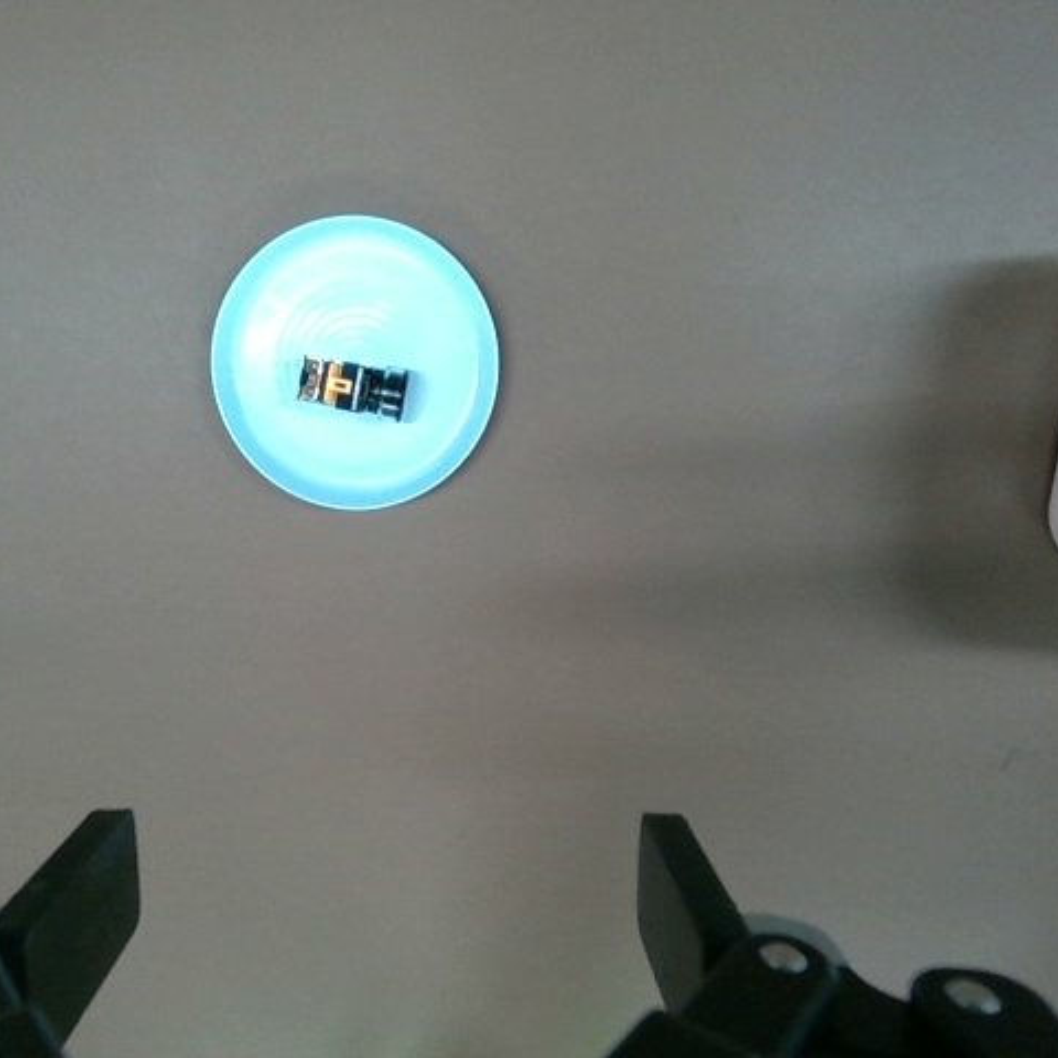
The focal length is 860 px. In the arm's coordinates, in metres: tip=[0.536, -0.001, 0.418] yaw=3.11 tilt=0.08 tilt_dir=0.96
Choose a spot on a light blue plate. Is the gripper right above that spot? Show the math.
Light blue plate: at (369, 292)
Going straight down, the gripper lands at: (452, 535)
Error right in the picture ~ -0.049 m
Error up in the picture ~ 0.161 m
Picture right, in the arm's axes = (cos(yaw), sin(yaw)) = (cos(3.11), sin(3.11)) = (-1.000, 0.032)
Picture up, in the arm's axes = (-sin(yaw), cos(yaw)) = (-0.032, -1.000)
Move = error right * picture right + error up * picture up = -0.049 * (-1.000, 0.032) + 0.161 * (-0.032, -1.000) = (0.044, -0.163) m
Goal = tip + move = (0.536, -0.001) + (0.044, -0.163) = (0.580, -0.164) m
Length of the move = sqrt(0.044**2 + (-0.163)**2) = 0.169 m
Lined up (within 0.02 m)? 0.169 >= 0.02, so no
